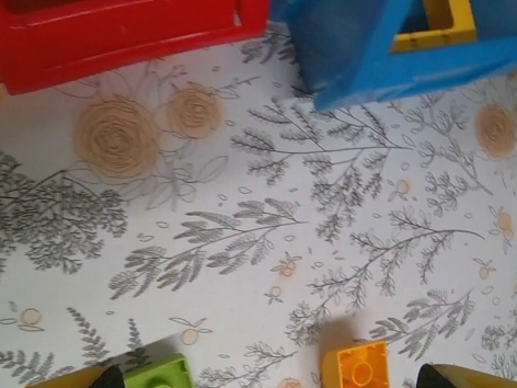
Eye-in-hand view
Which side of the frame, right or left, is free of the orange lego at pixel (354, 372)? Left.
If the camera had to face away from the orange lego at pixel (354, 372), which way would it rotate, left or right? Left.
